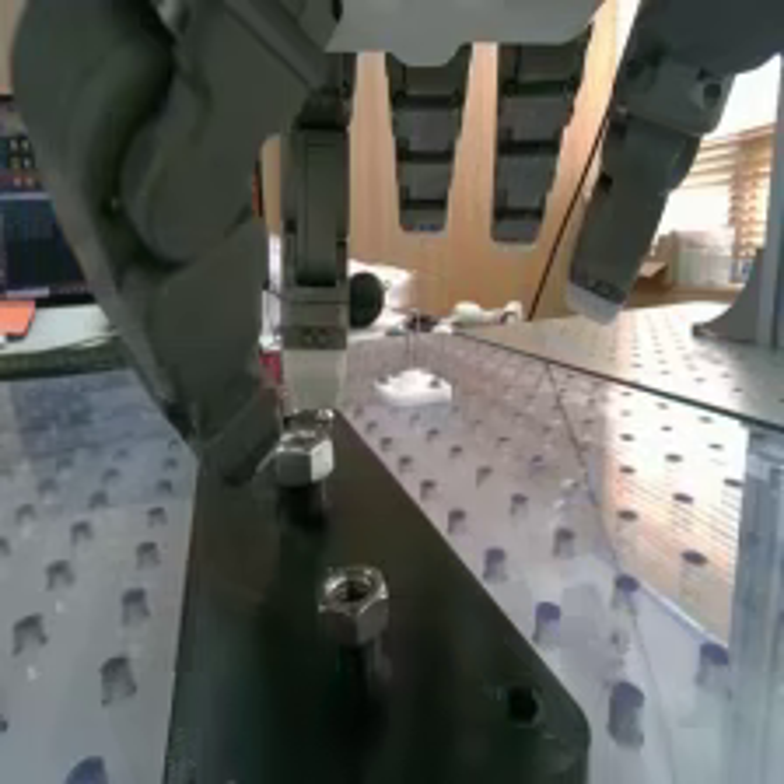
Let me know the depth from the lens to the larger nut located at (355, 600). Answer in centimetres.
approx. 9.3 cm

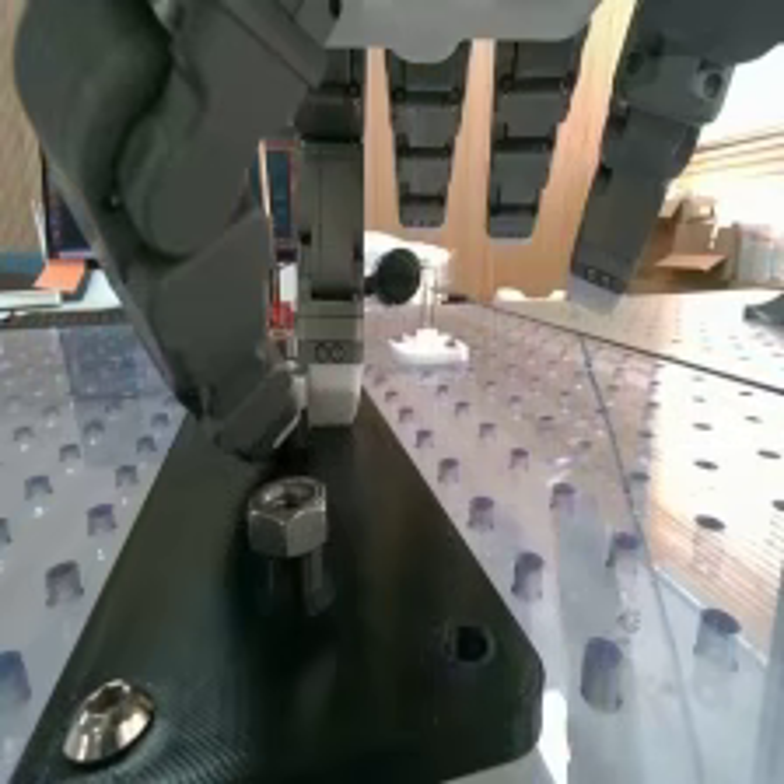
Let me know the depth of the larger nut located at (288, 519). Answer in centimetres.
approx. 7.6 cm

